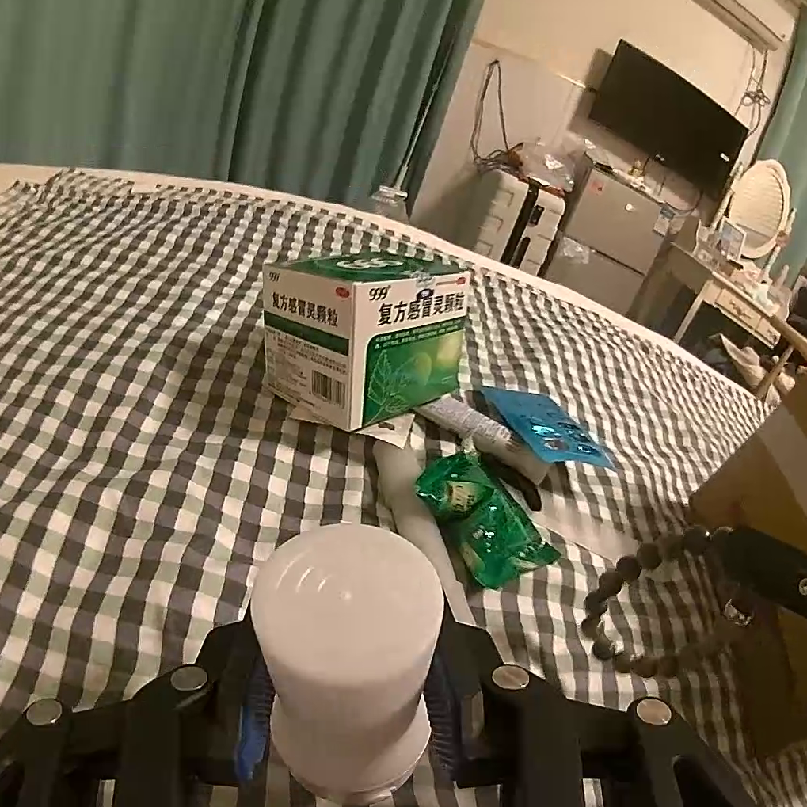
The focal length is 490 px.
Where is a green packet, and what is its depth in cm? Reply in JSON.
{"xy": [493, 534], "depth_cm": 21.7}
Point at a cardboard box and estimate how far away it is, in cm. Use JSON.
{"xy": [362, 333], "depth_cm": 22.0}
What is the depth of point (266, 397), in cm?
28.3
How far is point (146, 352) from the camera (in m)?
0.28
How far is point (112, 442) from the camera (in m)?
0.23
